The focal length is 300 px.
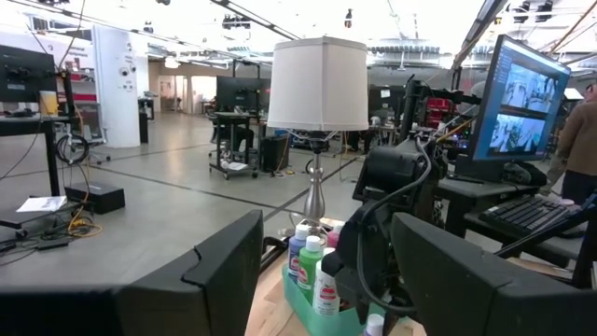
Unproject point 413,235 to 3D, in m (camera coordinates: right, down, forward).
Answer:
(0.033, 0.019, 0.090)

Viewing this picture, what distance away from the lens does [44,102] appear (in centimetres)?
201.3

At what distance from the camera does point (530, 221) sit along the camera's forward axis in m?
0.850

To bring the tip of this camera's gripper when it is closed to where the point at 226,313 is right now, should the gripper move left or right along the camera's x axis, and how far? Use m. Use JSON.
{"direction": "left", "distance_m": 0.028}

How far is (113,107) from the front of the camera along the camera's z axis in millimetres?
4175

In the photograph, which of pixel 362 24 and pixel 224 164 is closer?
pixel 224 164

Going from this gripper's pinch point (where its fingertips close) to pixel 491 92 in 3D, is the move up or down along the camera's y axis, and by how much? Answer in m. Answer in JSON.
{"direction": "up", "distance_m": 0.252}

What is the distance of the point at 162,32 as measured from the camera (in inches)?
190.30

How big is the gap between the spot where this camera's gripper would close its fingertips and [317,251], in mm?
452

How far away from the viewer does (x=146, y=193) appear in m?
2.985

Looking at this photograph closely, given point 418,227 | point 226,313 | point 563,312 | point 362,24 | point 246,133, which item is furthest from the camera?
point 362,24

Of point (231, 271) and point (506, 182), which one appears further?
point (506, 182)

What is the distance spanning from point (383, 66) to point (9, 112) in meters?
4.820

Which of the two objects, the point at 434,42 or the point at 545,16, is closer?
the point at 545,16

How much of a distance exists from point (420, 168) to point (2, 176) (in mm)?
4049

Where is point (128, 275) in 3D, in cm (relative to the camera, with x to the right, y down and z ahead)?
(-104.7, 63.8, 181.3)

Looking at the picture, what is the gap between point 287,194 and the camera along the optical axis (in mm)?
3198

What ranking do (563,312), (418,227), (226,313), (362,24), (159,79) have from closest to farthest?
(563,312) < (226,313) < (418,227) < (362,24) < (159,79)

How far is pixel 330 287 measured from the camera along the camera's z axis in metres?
0.500

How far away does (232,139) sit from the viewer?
3751 millimetres

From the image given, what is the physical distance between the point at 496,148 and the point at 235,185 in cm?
274.0

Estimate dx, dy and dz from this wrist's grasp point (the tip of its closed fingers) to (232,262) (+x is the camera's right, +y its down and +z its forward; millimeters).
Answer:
(-27, 3, -36)

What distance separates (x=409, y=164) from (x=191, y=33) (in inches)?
218.54

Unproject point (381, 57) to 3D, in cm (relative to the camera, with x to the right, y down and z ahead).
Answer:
(136.8, -191.2, 510.6)

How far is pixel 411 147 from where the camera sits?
1.197ft

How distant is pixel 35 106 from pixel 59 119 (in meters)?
0.145

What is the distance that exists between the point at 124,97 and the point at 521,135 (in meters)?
4.646
